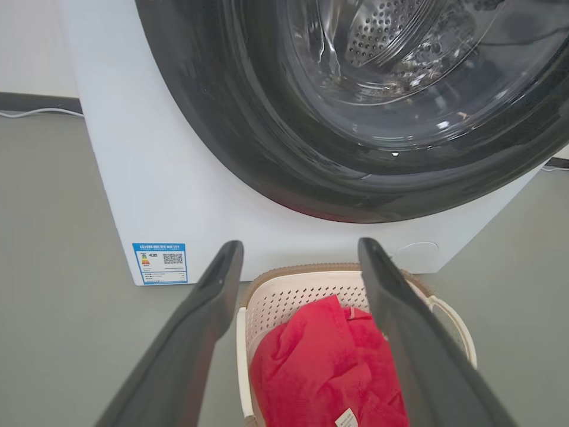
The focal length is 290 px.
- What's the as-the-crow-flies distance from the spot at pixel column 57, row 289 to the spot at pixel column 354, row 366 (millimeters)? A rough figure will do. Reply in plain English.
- The 3D distance between the spot at pixel column 57, row 289 and the spot at pixel column 354, row 366 comes to 458 millimeters.
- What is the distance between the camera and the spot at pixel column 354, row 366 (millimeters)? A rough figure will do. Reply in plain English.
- The depth at the spot at pixel column 354, row 366 is 379 millimeters.
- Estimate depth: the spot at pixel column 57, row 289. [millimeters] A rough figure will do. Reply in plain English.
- Looking through the camera, the spot at pixel column 57, row 289 is about 459 millimeters away.
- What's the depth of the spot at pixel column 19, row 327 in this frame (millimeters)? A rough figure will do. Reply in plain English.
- Relative to the camera, the spot at pixel column 19, row 327 sits at a depth of 415 millimeters.
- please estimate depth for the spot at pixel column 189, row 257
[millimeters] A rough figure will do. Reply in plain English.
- In this image, the depth of the spot at pixel column 189, row 257 is roughly 455 millimeters.
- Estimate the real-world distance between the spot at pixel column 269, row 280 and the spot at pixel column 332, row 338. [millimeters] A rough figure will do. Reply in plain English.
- Straight-line distance, the spot at pixel column 269, row 280 to the spot at pixel column 332, row 338: 121 millimeters.
